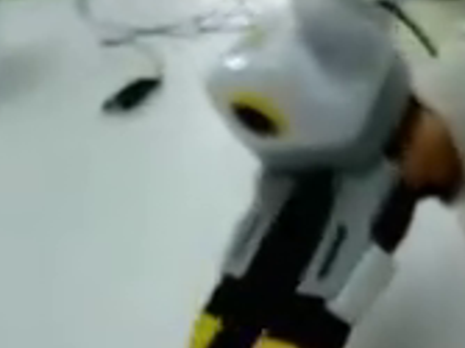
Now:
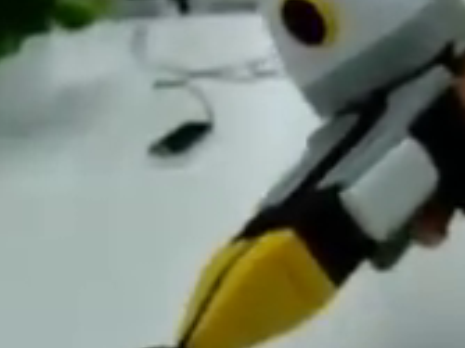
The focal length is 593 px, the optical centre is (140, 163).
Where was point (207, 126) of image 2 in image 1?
[156, 82]
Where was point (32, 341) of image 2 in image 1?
[7, 296]
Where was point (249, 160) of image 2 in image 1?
[200, 113]
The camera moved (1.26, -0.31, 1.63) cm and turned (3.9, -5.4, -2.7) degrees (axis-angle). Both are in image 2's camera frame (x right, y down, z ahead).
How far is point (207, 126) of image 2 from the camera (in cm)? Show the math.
In image 1: (156, 82)
Lens distortion: small
Without the rotation = (156, 82) rotated by (-3.9, 5.4, 2.7) degrees = (215, 125)
Shift in x = 215 − 207 = 8 px, too small to triangulate
Depth ≈ 73.5 cm
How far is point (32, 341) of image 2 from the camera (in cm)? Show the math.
In image 1: (7, 296)
Lens distortion: too large to triangulate
Depth ≈ 36.6 cm
